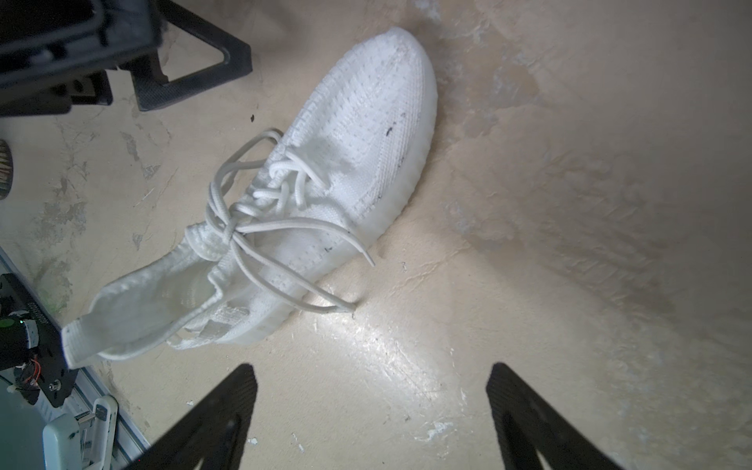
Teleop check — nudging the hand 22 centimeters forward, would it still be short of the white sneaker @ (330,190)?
No.
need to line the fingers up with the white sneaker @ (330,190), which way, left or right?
Left.
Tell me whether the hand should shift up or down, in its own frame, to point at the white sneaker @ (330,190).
Up.
